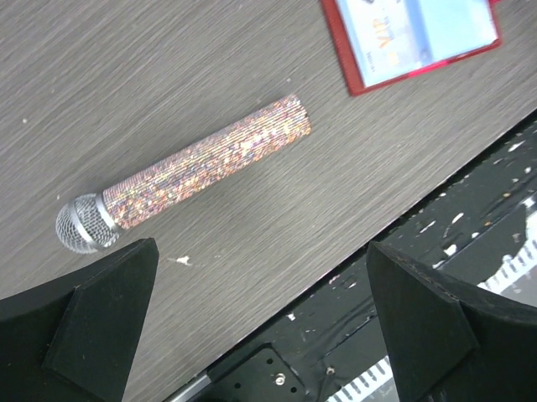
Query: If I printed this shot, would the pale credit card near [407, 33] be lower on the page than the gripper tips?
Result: No.
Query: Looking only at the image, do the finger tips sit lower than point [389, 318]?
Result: No.
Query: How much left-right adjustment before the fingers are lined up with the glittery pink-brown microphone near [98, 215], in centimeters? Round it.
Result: About 13 centimeters to the left, I think.
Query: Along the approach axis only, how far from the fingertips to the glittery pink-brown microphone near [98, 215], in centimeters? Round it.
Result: The glittery pink-brown microphone near [98, 215] is 10 centimeters ahead.
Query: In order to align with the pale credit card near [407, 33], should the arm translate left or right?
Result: Right for the pale credit card near [407, 33].
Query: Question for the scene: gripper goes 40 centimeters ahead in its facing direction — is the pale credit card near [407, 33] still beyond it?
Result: No
